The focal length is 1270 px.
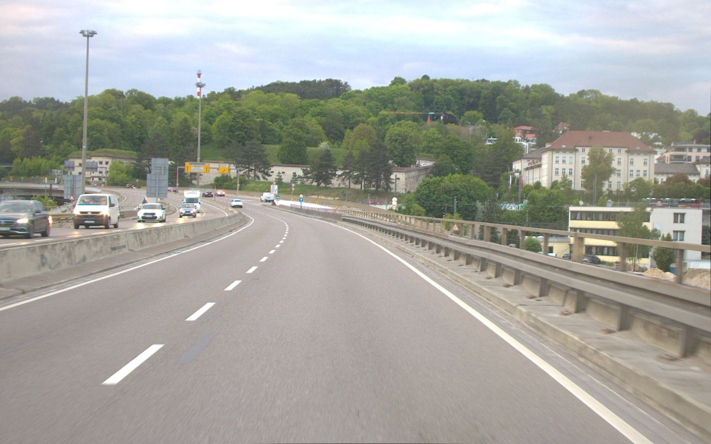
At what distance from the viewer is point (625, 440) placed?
26.8 ft

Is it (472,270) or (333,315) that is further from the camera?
(472,270)

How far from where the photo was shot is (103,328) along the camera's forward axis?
1518 cm

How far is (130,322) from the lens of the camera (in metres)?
16.0

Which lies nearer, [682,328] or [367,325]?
[682,328]

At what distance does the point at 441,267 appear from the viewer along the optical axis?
98.0 ft

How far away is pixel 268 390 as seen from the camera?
33.5ft

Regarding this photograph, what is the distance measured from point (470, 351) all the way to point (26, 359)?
14.4 feet

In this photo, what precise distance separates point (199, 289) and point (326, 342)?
8.85 metres

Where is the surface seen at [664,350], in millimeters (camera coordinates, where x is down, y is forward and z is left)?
(1221, 11708, -2869)

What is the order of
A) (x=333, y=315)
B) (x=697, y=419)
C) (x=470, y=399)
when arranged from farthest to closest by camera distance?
(x=333, y=315) → (x=470, y=399) → (x=697, y=419)

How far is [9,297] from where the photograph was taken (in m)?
19.6

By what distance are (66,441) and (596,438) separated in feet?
11.2

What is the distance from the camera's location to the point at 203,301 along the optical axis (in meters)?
19.4

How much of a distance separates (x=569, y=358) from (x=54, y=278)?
13549mm

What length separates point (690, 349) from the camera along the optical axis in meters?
11.0

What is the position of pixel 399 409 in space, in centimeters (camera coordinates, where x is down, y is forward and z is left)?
(141, 939, -34)

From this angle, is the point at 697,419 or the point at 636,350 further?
the point at 636,350

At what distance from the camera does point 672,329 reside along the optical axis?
38.8 ft

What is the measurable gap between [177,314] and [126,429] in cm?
891

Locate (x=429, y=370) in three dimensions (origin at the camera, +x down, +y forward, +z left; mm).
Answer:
(1375, 11501, -688)

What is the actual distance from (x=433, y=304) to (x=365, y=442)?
11.2m

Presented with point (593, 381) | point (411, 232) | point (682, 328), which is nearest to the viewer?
point (593, 381)
